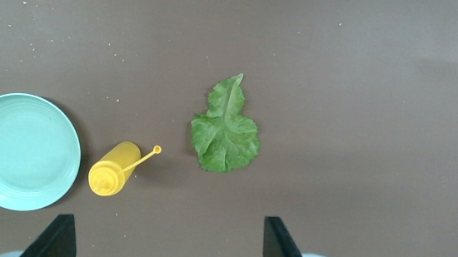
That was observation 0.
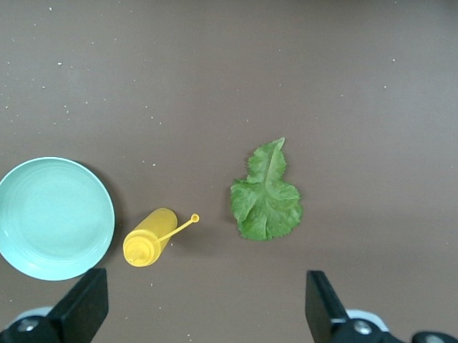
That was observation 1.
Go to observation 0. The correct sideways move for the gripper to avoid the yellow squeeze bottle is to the right.
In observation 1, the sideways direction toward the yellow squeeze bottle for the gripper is left.
